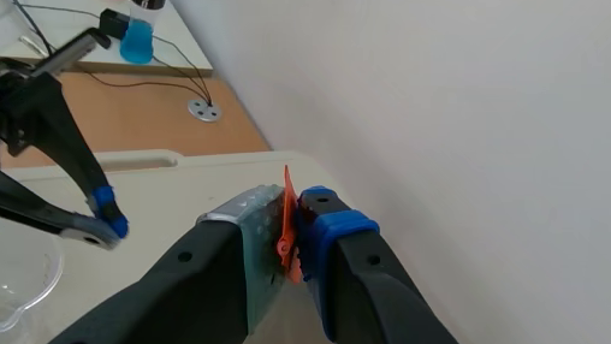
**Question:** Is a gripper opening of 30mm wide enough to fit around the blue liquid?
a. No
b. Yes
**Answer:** a. No

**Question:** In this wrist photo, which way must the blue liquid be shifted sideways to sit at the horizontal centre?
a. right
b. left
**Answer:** a. right

